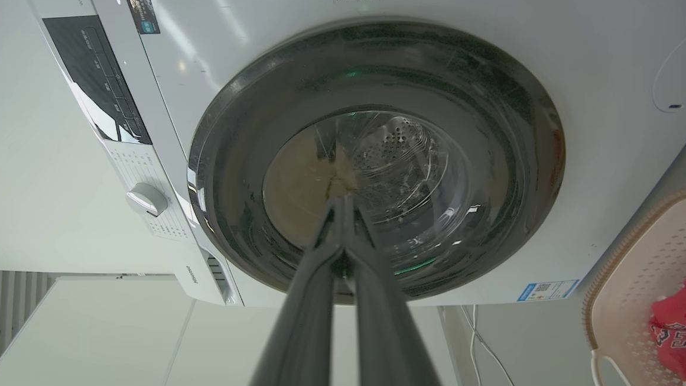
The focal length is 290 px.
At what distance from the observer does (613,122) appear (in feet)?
1.266

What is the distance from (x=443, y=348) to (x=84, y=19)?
172.1 centimetres

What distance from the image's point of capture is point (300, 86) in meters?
0.303

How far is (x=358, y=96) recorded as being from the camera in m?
0.316

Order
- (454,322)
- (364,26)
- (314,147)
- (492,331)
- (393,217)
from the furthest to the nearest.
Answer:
(454,322) > (492,331) > (393,217) > (314,147) > (364,26)

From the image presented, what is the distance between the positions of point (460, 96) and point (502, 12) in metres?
0.094

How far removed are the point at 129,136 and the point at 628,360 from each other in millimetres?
797

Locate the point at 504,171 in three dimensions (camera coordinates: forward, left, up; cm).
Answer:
(38.3, -21.0, 2.8)

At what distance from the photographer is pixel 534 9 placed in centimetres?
29.9

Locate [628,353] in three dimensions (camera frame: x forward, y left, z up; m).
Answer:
(0.424, -0.428, -0.241)

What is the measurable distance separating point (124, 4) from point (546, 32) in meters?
0.464

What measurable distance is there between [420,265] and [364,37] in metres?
0.403

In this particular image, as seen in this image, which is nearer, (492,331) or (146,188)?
(146,188)

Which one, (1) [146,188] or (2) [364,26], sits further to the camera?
(1) [146,188]

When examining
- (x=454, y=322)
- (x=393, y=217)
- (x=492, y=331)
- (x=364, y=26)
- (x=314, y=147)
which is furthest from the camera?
(x=454, y=322)

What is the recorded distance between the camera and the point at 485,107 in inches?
12.70

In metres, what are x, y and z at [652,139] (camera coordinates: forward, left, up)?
(0.406, -0.445, 0.076)

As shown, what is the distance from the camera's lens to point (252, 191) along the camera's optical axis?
40.8cm

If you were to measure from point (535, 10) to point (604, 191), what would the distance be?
331mm

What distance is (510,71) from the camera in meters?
0.294

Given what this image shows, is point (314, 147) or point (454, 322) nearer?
point (314, 147)

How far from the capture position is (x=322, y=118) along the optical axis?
34.0 cm

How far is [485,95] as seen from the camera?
1.025 feet
